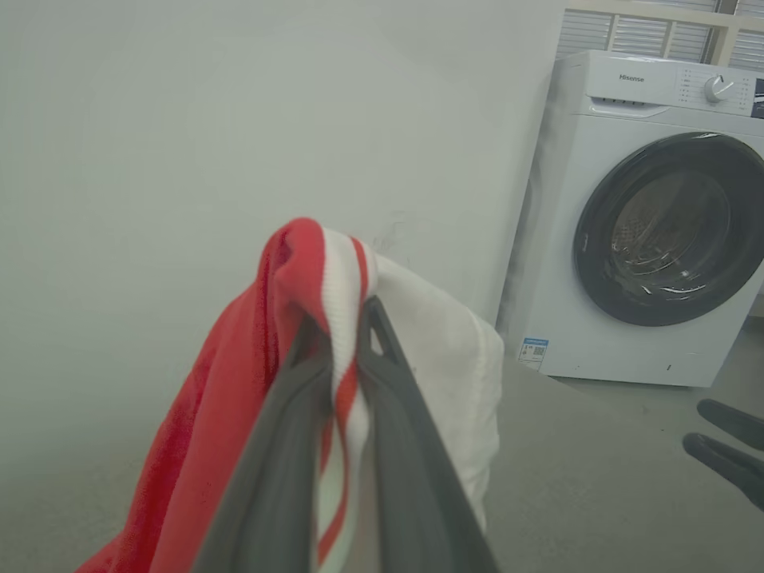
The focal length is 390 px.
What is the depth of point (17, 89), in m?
0.362
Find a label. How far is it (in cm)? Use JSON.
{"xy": [534, 346], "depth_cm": 110.7}
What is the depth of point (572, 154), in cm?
86.3
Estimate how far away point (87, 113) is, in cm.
40.3
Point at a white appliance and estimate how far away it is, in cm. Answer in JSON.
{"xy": [679, 142], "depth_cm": 91.5}
